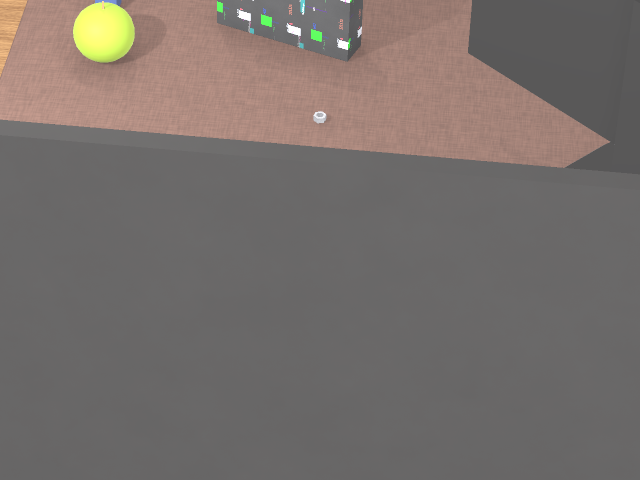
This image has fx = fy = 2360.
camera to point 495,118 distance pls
Roughly 8.7 feet.
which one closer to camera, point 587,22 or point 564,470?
Point 564,470.
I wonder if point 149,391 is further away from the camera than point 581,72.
No.
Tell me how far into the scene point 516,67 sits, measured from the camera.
Roughly 8.4 feet.
